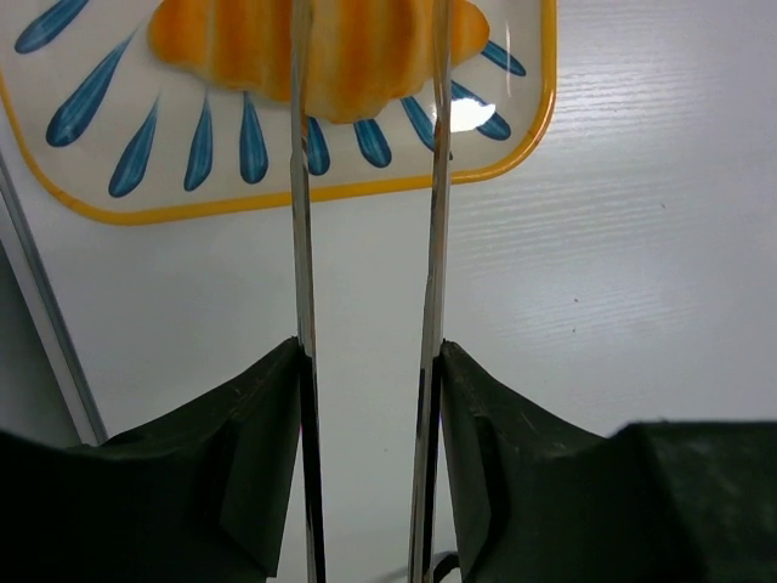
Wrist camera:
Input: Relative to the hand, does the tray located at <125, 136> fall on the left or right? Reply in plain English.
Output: With respect to the fingers, the tray located at <125, 136> is located on the left.
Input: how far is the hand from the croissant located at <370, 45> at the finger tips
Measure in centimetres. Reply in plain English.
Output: The croissant located at <370, 45> is located 13.2 cm from the end effector's fingertips.
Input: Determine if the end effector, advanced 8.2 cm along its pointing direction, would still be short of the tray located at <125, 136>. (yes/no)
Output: Yes.
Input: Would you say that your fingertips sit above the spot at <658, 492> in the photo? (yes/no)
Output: Yes.
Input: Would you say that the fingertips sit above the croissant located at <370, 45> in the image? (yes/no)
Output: No.
